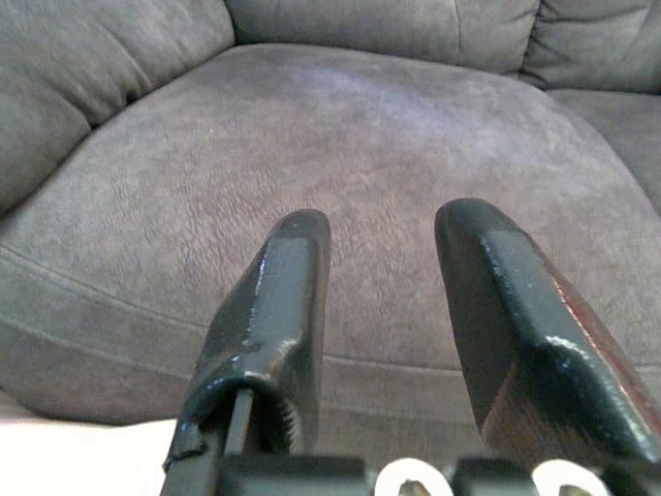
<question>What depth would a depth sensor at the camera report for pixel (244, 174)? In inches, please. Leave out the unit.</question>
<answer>11.7</answer>
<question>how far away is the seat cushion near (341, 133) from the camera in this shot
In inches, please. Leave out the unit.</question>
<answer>13.3</answer>
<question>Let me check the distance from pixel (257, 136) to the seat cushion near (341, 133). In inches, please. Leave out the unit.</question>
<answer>2.6</answer>
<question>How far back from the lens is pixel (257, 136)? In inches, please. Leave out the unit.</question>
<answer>12.9</answer>
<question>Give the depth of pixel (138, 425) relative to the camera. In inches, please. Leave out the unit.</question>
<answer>11.5</answer>
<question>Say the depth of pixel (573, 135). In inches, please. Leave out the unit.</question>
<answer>16.2</answer>
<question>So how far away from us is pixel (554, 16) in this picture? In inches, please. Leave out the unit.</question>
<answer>24.4</answer>
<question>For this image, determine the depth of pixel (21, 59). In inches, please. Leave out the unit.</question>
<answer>10.9</answer>
